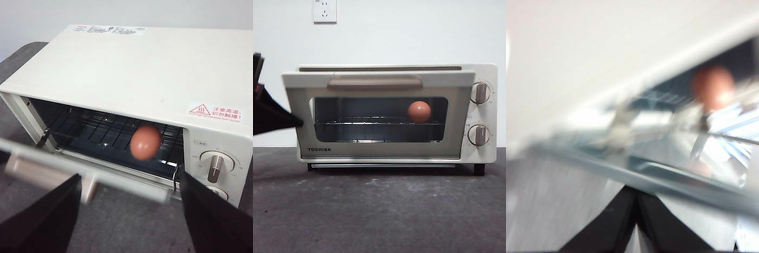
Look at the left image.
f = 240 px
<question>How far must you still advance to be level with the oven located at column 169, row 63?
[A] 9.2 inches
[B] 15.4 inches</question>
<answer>A</answer>
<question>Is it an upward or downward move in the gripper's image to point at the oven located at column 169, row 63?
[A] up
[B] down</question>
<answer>A</answer>
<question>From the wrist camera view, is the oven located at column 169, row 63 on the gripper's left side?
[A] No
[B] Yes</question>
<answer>A</answer>
